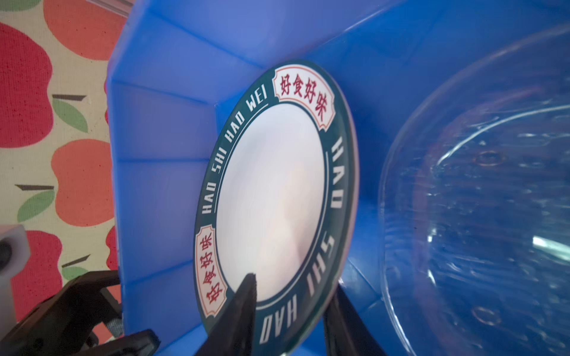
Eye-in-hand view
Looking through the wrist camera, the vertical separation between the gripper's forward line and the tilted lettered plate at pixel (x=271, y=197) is 0.6 centimeters up.
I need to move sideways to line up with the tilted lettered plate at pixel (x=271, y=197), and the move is 1.1 centimeters left.
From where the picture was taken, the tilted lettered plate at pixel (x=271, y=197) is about 14.4 centimeters away.
